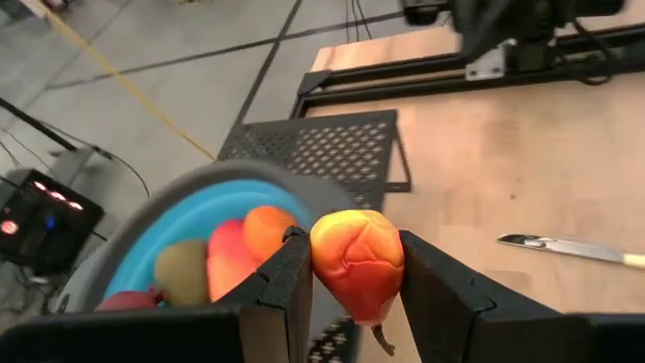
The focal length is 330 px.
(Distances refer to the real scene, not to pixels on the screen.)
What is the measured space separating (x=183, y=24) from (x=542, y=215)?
407.6 cm

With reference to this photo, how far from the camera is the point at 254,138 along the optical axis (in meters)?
0.41

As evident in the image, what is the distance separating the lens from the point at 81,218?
77.80 inches

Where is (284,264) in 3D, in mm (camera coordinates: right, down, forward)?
(-9, 20, 79)

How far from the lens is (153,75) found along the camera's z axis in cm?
312.0

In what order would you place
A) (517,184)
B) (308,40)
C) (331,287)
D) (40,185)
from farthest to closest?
(308,40) > (40,185) > (517,184) > (331,287)

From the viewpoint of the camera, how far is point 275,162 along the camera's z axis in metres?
0.37

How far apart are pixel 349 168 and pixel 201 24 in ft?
12.02

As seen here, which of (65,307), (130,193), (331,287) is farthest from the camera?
(130,193)

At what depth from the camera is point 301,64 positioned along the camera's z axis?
2.27 metres

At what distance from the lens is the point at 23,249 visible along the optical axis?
5.624 feet

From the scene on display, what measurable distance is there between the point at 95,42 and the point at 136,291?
17.775ft

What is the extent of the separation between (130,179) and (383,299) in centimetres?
248.9

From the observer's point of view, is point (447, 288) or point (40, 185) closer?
point (447, 288)

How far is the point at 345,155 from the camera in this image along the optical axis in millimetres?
335

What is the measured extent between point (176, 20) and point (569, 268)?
14.294ft

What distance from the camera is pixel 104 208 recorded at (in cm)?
212.0

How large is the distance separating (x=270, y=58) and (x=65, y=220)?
5.605 ft

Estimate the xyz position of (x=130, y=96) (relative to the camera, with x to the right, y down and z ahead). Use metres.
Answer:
(-1.740, -0.771, 2.974)

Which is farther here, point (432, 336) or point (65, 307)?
point (65, 307)

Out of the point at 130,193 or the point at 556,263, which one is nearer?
the point at 556,263

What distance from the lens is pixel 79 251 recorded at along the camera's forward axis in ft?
6.38

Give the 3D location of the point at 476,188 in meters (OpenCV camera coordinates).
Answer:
(0.194, 0.009, 0.408)
